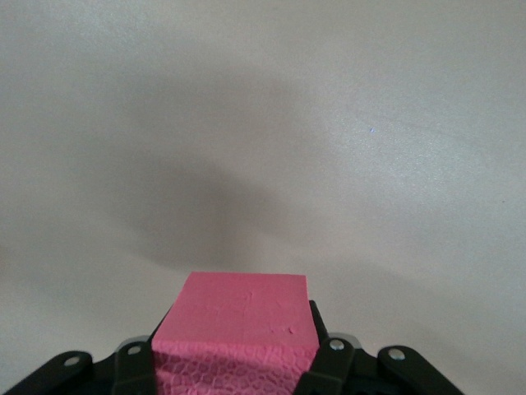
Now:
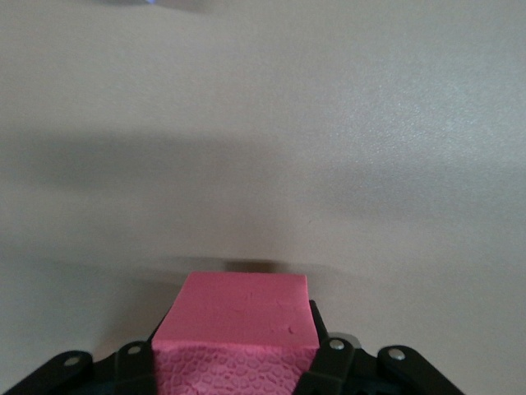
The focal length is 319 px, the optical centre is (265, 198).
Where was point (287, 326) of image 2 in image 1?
moved
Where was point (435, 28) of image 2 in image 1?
[73, 84]
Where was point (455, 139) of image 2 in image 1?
[80, 161]
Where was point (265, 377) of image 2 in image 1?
moved
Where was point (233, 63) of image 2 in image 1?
out of view
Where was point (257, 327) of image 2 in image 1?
moved
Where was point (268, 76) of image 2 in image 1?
out of view
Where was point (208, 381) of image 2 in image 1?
moved
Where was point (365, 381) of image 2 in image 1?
on the gripper
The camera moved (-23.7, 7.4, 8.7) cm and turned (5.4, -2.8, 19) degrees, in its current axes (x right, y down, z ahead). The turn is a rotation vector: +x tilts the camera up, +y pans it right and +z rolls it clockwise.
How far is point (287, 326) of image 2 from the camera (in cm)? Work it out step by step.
Match in image 1: it moved, so can't triangulate
Depth by eye: about 12.1 cm
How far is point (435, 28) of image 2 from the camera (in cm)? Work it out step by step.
Match in image 1: (73, 84)
Lens distortion: small
With the camera's turn undone = (73, 84) rotated by (-5.4, 2.8, -19) degrees = (76, 181)
Disparity in x = 76 - 435 = -359 px
Pixels from centre = 76 - 265 = -189 px
Depth = (focal length * move right - pixels from centre * move ahead) / disparity = (319 * (-23.7) - (-189) * 8.7) / (-359) = (-7560.3 - (-1644.3)) / (-359) = -5916 / (-359) = 16.5 cm
